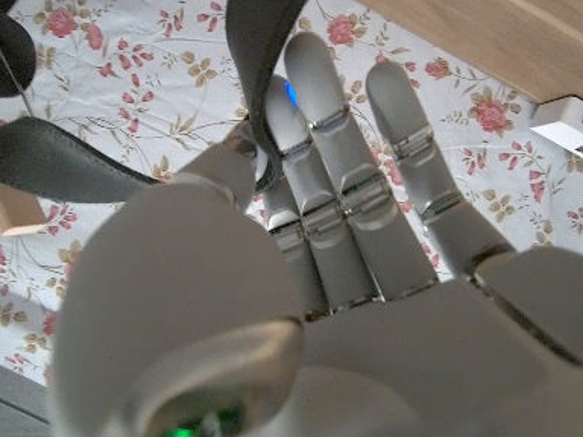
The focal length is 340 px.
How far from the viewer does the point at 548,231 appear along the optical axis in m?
0.543

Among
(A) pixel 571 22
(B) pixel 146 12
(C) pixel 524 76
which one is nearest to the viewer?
(A) pixel 571 22

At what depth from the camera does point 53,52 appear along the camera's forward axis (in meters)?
0.607

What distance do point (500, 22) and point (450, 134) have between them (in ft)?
0.502

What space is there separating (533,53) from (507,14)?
7.4 cm

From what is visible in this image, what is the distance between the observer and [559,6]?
0.419 meters

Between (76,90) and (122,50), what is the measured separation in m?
0.107

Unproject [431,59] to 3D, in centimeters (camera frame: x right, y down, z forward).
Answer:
(24.7, -25.8, 60.2)

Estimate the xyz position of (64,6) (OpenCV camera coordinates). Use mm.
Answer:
(-410, -350, 603)

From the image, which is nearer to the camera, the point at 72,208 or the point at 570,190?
the point at 570,190

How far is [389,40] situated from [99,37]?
1.707 ft

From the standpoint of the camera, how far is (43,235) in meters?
0.610

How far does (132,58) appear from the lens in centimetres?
60.6

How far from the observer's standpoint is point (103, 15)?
60.3 cm

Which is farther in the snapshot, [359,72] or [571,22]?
[359,72]

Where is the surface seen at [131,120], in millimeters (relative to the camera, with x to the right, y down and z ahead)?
(-293, -164, 610)

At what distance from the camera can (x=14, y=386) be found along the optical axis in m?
1.322

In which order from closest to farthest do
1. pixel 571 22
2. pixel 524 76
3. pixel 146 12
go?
1. pixel 571 22
2. pixel 524 76
3. pixel 146 12

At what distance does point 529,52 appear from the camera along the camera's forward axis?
498 millimetres

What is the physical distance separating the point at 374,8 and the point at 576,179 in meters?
0.418

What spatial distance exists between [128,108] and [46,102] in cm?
15.3

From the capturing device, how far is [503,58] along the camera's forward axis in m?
0.535
